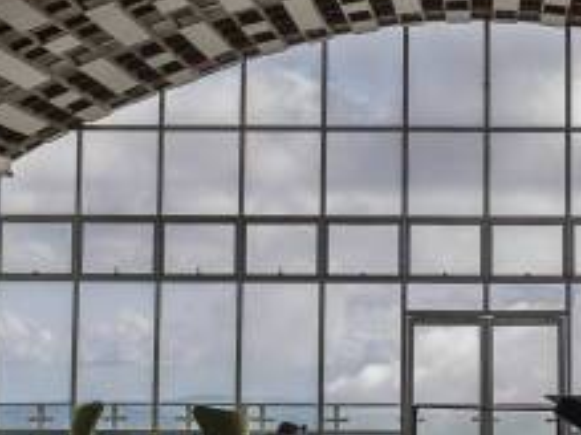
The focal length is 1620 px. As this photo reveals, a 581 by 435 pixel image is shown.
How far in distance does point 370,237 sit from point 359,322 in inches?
40.8

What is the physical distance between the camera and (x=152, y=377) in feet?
64.7

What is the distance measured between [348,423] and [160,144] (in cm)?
405

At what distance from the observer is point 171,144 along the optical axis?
1986 cm

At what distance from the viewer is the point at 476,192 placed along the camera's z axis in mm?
19562

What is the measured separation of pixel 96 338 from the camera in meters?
19.9

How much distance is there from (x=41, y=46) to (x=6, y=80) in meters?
0.77

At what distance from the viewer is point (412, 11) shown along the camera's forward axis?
62.1 ft

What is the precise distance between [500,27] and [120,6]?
219 inches

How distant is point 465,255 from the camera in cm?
1968

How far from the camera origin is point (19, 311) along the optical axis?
20.0 metres

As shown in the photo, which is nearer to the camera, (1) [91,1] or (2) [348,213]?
(1) [91,1]

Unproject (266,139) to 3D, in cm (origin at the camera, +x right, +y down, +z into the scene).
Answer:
(-28, -95, 1977)

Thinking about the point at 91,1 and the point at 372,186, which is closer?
the point at 91,1

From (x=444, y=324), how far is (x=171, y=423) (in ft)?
11.3

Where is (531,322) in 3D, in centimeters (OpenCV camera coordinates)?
(292, 127, 1953)

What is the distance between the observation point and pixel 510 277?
19.6m

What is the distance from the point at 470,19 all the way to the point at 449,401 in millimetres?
4616

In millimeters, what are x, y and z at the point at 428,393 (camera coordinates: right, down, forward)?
(1661, 2125, 19569)

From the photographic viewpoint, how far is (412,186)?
64.4 feet

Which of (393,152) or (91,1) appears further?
(393,152)
